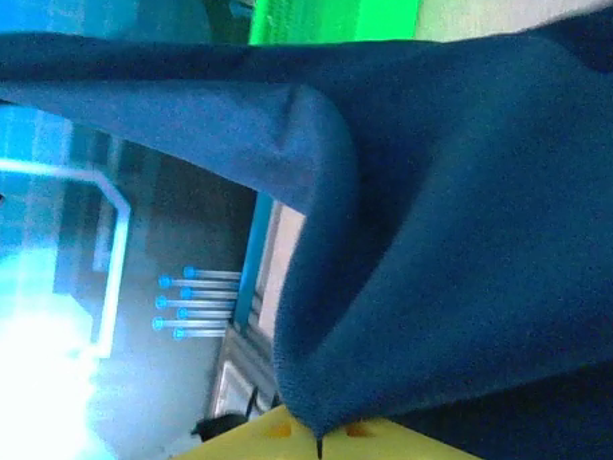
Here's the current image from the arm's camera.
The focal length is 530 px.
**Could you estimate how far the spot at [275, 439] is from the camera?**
76 mm.

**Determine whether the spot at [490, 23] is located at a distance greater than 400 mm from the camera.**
Yes.

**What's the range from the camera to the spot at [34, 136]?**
725 mm.

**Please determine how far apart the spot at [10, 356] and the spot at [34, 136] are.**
324 mm.

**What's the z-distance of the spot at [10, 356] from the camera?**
771 mm.

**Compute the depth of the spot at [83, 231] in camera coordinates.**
786 mm.

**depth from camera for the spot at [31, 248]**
753 mm.

